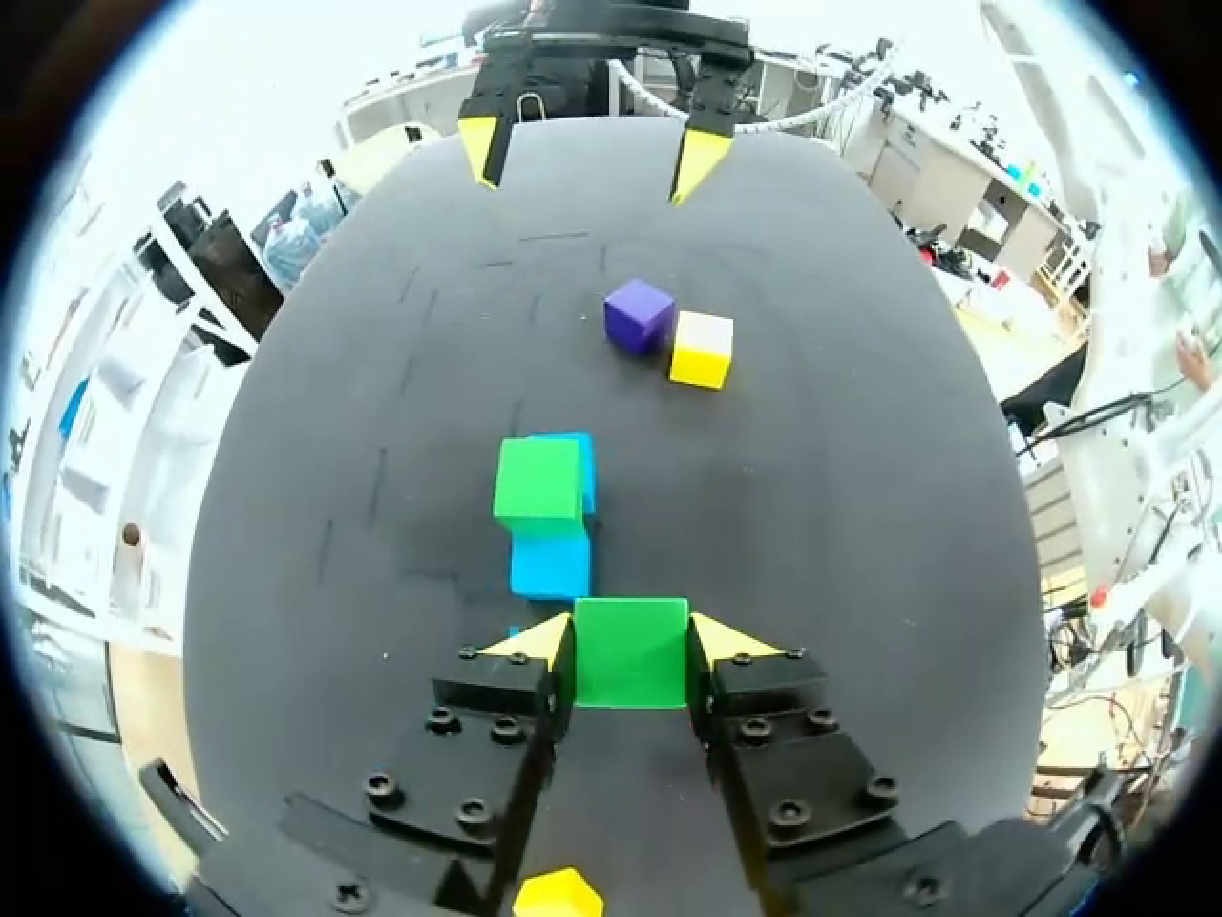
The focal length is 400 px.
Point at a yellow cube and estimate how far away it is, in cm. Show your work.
Position in the image: (701, 354)
Edge pixels: (674, 345), (731, 355)
Apparent span = √((731 - 674)² + (355 - 345)²) = 58 px
True span ≈ 3.0 cm
Depth = focal length × true span / apparent span = 400 × 3.0 / 58 = 20.7 cm
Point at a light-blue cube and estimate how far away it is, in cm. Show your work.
Position in the image: (548, 568)
Edge pixels: (510, 566), (590, 566)
Apparent span = 590 - 510 = 80 px
True span ≈ 3.4 cm
Depth = focal length × true span / apparent span = 400 × 3.4 / 80 = 17.0 cm
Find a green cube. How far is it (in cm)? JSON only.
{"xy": [631, 639], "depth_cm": 9.9}
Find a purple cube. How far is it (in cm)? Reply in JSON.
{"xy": [638, 314], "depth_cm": 21.3}
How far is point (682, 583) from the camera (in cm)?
18.5
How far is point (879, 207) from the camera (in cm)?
35.2
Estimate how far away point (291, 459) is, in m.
0.21
